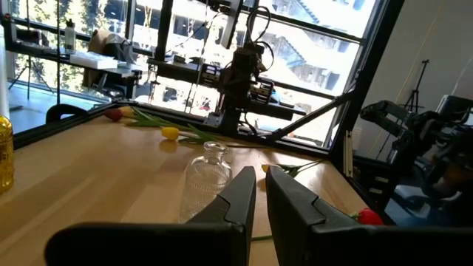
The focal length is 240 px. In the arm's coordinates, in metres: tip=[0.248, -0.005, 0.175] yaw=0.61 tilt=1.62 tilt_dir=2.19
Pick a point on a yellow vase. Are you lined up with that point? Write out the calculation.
Yellow vase: at (5, 125)
Going straight down, the gripper lands: below the picture
Error right in the picture ~ -0.296 m
Error up in the picture ~ 0.197 m
Picture right, in the arm's axes = (cos(yaw), sin(yaw)) = (cos(0.61), sin(0.61)) = (0.820, 0.573)
Picture up, in the arm's axes = (-sin(yaw), cos(yaw)) = (-0.573, 0.820)
Move = error right * picture right + error up * picture up = -0.296 * (0.820, 0.573) + 0.197 * (-0.573, 0.820) = (-0.356, -0.008) m
Target = tip + move = (0.248, -0.005) + (-0.356, -0.008) = (-0.108, -0.013) m
Distance to move = sqrt((-0.356)**2 + (-0.008)**2) = 0.356 m
Lined up (within 0.02 m)? 0.356 >= 0.02, so no
